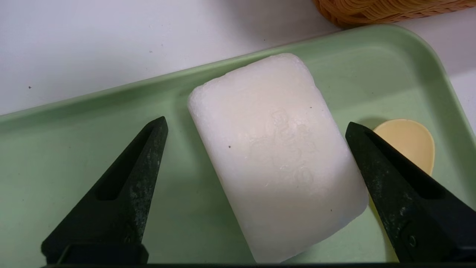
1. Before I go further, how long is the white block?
8.2 cm
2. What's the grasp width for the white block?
5.7 cm
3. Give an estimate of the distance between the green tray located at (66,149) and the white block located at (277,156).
10.6 cm
